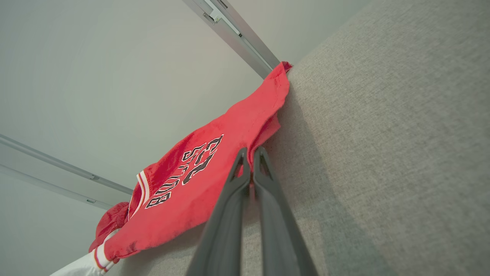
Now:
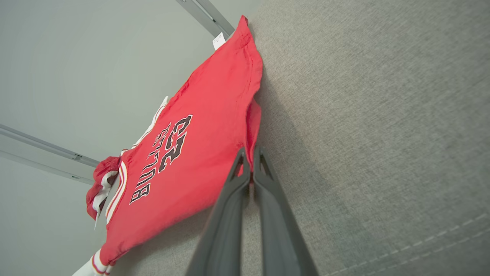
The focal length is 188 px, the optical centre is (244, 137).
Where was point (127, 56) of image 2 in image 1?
[147, 83]
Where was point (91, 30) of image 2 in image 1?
[108, 55]
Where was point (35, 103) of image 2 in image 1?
[52, 125]
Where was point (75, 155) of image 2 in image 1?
[92, 176]
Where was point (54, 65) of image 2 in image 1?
[69, 90]
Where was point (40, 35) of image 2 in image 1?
[54, 58]
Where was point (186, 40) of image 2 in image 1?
[215, 69]
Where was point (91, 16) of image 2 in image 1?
[107, 39]
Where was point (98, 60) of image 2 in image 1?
[116, 87]
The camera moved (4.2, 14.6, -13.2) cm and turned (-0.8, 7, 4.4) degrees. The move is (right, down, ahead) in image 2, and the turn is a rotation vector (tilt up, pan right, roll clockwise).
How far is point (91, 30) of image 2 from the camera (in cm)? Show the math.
Same point in image 1: (108, 55)
Lens distortion: too large to triangulate
Estimated depth ≈ 59.8 cm
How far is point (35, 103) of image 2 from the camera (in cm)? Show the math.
Same point in image 1: (52, 125)
Lens distortion: too large to triangulate
Estimated depth ≈ 72.9 cm
